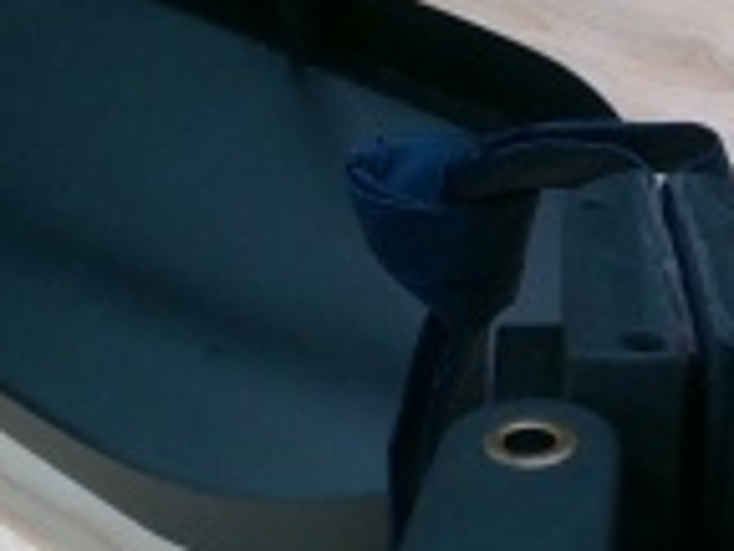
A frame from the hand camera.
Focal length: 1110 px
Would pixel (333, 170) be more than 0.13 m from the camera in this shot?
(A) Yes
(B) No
A
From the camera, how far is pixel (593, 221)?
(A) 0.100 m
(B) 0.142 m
A
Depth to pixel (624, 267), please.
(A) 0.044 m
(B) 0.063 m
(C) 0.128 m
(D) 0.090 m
D
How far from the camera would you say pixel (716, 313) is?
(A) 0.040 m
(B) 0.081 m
B
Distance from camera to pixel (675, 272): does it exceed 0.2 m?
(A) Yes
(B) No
B
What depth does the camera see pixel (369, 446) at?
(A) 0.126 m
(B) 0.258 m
B
